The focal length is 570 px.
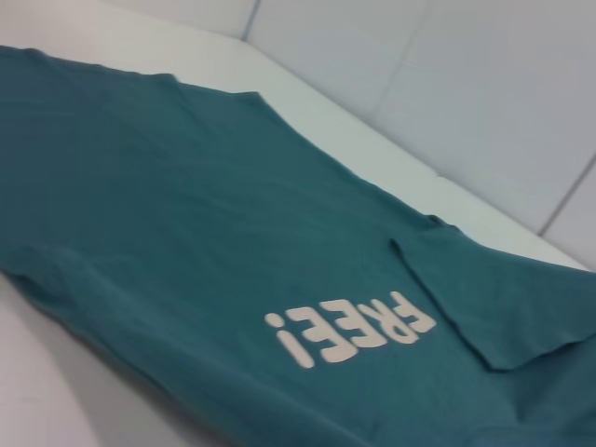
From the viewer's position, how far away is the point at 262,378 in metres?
0.341

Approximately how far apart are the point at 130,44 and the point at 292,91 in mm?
321

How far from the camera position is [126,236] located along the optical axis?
403 millimetres

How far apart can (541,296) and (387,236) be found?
170 mm

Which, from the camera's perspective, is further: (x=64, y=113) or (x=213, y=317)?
(x=64, y=113)

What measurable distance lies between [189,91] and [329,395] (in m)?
0.533

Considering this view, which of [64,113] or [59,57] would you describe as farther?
[59,57]

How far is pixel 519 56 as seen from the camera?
3.027ft

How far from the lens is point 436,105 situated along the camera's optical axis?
3.352 ft

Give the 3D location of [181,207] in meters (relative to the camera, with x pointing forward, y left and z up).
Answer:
(0.478, 0.093, 0.017)

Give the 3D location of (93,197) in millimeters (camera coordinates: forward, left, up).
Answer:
(431, 150, 22)

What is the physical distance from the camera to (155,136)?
0.592 m

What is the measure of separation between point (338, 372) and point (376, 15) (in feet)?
2.882

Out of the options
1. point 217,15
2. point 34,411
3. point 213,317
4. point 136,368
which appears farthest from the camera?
point 217,15

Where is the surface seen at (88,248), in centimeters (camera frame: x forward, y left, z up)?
(37.2, 13.3, -1.4)

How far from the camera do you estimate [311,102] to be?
1.063 metres

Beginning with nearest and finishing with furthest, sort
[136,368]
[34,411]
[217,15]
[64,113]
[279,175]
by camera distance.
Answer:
[34,411] → [136,368] → [64,113] → [279,175] → [217,15]

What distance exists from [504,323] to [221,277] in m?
0.289

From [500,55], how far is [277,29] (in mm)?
501

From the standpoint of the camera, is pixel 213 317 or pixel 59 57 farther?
pixel 59 57

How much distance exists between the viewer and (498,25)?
3.089 feet

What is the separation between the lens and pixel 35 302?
0.312 metres

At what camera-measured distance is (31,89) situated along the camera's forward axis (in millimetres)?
559
